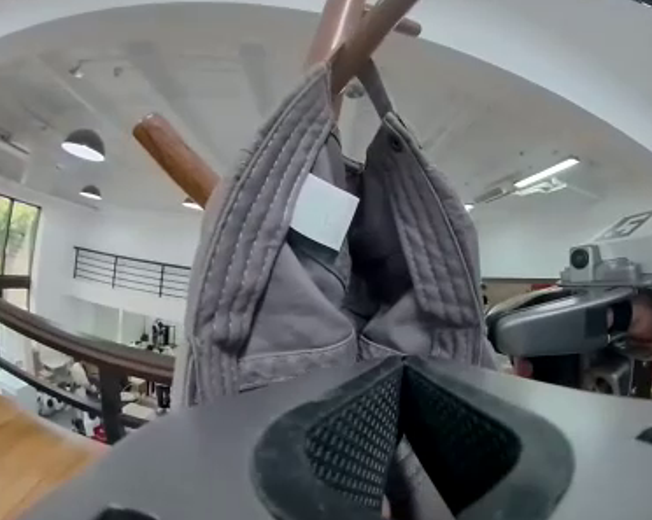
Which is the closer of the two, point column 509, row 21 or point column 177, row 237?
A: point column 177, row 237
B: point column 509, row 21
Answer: B
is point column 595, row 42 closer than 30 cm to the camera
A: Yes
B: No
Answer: B
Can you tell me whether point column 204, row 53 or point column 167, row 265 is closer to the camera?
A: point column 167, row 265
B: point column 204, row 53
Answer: B
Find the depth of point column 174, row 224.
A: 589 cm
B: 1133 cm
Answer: A
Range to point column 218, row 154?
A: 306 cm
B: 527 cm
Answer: B
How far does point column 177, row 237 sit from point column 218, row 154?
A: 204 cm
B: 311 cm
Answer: A
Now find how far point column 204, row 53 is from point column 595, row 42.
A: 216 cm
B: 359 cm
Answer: B
